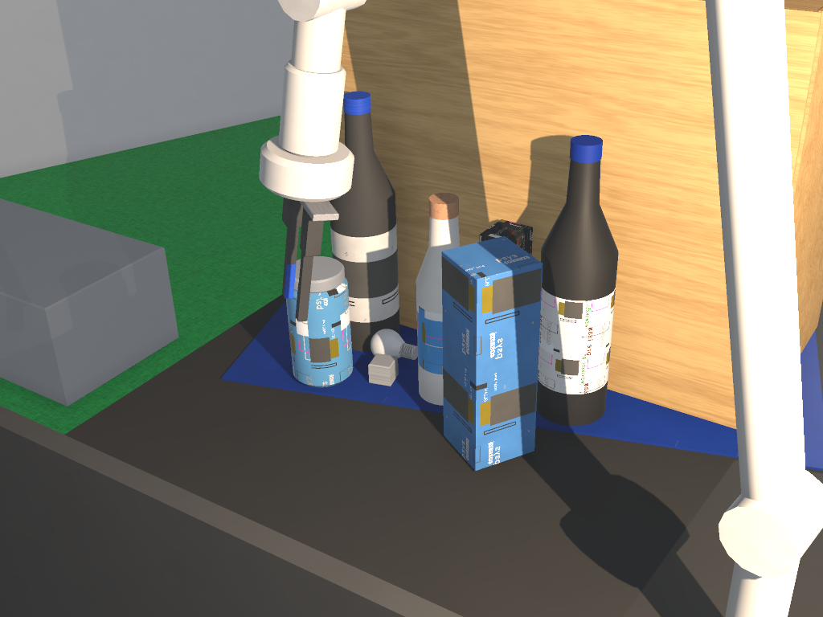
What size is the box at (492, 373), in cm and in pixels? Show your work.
Actual span ≈ 22.5 cm
Endpoints: (492, 239), (492, 464)
Span in pixels = 464 - 239 = 225 px
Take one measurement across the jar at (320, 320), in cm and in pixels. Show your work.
Actual span ≈ 6.8 cm
Endpoints: (288, 323), (350, 319)
Span in pixels = sqrt((350 - 288)^2 + (323 - 319)^2) = 62 px
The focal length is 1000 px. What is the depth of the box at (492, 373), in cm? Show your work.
Distance = focal length * actual span / span in pixels = 1000 * 22.5 / 225 = 100.0 cm
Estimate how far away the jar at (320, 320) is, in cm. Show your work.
Distance = focal length * actual span / span in pixels = 1000 * 6.8 / 62 = 109.7 cm
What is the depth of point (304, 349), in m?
1.10
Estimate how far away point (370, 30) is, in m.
1.09
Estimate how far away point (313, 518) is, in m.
0.94
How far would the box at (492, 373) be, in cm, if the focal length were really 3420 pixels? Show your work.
Distance = focal length * actual span / span in pixels = 3420 * 22.5 / 225 = 342.0 cm
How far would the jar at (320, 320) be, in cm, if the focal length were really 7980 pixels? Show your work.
Distance = focal length * actual span / span in pixels = 7980 * 6.8 / 62 = 875.2 cm
